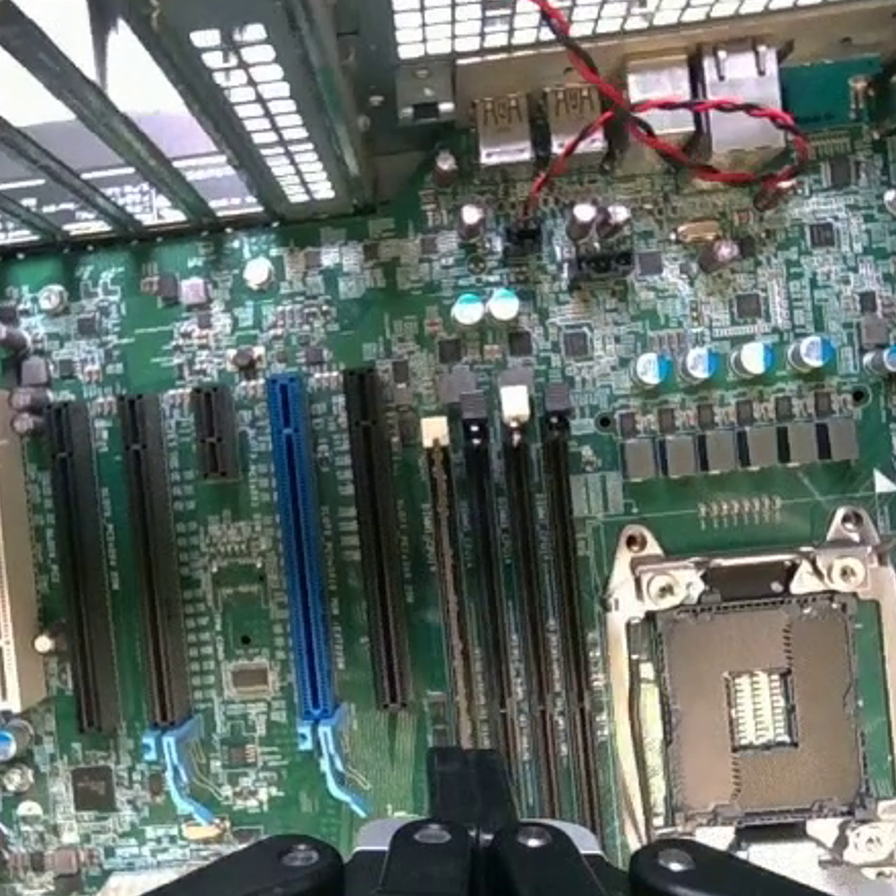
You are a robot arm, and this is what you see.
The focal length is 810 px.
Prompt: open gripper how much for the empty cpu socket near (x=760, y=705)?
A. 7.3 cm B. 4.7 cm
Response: B

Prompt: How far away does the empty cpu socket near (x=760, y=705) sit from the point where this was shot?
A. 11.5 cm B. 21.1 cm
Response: B

